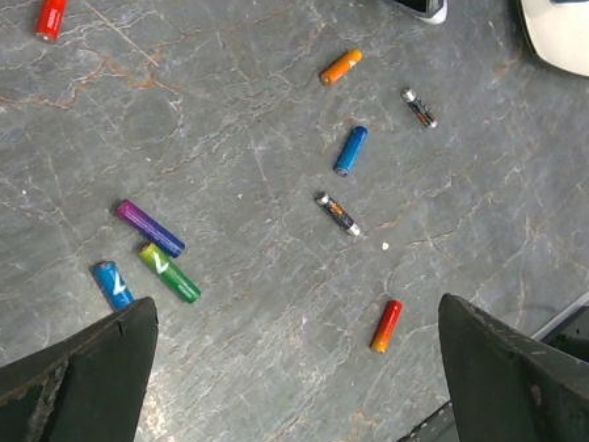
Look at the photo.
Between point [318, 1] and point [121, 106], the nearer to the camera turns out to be point [121, 106].
